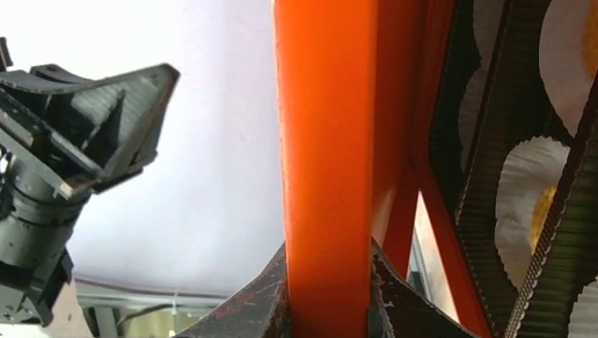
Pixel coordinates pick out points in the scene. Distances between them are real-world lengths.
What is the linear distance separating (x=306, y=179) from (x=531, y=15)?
22.3 cm

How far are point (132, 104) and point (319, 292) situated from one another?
28.0 centimetres

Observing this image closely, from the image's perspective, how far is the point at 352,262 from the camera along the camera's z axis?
3.52 inches

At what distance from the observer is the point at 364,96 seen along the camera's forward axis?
0.257 ft

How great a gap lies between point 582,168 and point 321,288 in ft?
0.446

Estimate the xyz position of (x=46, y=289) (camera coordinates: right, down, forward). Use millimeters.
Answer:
(-217, 105, 452)

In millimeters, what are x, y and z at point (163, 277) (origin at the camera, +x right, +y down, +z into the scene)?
(-235, 191, 906)

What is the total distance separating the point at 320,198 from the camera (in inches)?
3.38

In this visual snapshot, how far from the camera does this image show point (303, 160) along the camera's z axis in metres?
0.084

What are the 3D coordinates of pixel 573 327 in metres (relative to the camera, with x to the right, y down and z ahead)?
(0.126, 0.073, 0.217)

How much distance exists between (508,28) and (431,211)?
137 millimetres

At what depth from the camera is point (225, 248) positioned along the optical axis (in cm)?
86.3

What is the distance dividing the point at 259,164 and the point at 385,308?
27.11 inches

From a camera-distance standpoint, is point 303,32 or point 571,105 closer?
point 303,32

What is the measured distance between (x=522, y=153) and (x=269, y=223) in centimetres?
58.5

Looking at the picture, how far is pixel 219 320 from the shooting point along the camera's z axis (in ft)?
0.281

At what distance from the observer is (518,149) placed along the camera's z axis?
0.283 m

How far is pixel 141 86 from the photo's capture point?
0.334m

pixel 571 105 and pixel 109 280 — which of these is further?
pixel 109 280

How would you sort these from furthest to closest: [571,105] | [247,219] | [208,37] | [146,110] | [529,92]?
[247,219] → [208,37] → [146,110] → [529,92] → [571,105]

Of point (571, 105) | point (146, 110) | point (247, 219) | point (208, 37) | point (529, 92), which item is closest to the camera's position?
point (571, 105)

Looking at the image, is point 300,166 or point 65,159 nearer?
point 300,166

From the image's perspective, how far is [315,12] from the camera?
75 millimetres
